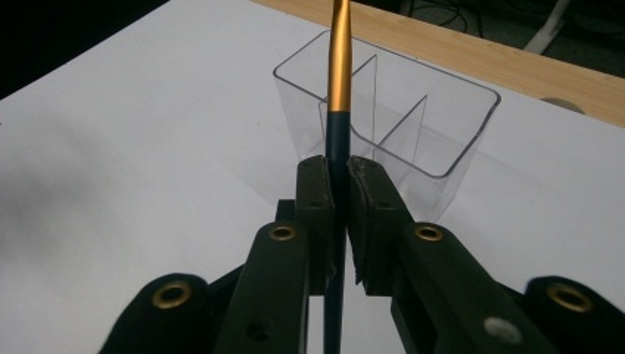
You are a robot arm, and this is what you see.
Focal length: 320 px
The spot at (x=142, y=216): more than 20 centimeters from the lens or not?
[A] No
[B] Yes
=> B
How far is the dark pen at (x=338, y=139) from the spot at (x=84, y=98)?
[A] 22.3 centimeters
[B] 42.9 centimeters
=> B
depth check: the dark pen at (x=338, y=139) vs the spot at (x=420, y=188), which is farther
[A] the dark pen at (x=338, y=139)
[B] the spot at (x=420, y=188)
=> B
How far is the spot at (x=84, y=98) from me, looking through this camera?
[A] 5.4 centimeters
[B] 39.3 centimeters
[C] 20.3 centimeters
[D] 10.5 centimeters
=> B
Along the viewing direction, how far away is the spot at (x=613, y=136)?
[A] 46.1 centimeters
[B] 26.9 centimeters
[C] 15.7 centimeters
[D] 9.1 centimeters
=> B
